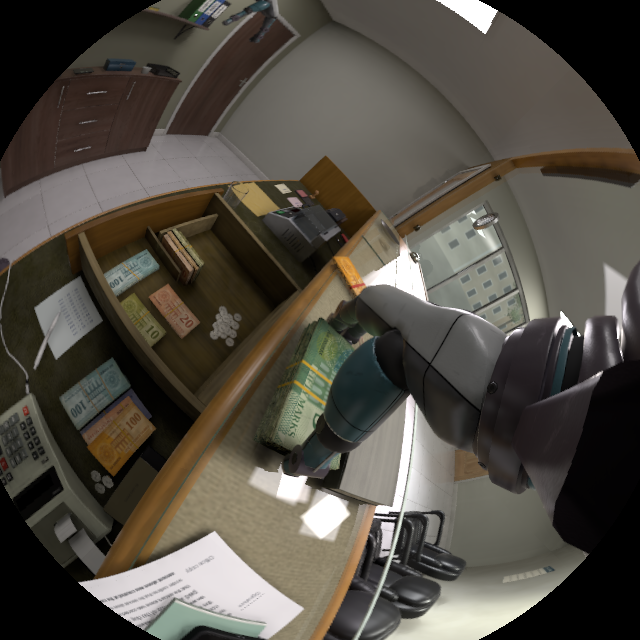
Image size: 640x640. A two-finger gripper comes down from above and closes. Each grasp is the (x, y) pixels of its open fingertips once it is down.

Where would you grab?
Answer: [[85, 374], [108, 413]]

